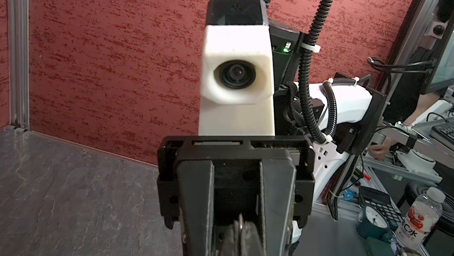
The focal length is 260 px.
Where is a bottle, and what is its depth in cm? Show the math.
Pixel: (426, 210)
Edge pixels: (404, 246), (438, 189)
Size in pixels = √((438 − 404)² + (246 − 189)²) = 66 px
True size ≈ 18.0 cm
Distance = focal length × true size ÷ size in pixels = 260 × 18.0 ÷ 66 = 70.9 cm
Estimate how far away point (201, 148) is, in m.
0.162
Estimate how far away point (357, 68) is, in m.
0.732
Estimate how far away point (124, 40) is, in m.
0.731
